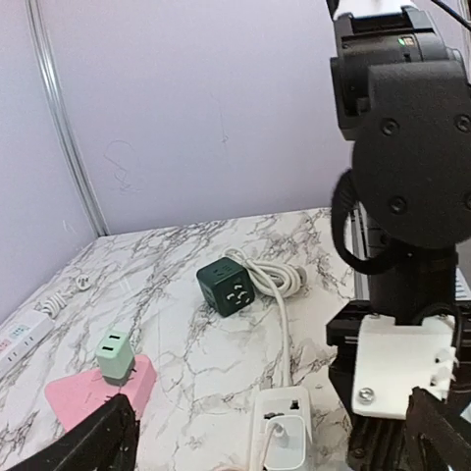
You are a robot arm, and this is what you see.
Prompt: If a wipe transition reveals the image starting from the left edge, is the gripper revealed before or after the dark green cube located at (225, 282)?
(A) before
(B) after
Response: B

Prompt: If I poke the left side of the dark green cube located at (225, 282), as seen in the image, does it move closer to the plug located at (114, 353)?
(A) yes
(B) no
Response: B

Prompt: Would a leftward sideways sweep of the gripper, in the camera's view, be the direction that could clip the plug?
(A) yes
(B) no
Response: A

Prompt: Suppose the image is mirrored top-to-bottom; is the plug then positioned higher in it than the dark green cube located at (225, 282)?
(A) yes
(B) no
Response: A

